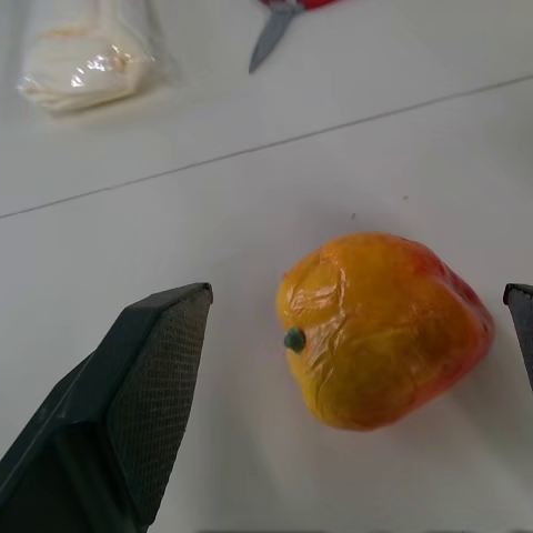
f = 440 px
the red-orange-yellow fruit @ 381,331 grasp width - 0.057 meters.
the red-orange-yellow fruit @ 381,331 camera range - 0.114 meters.
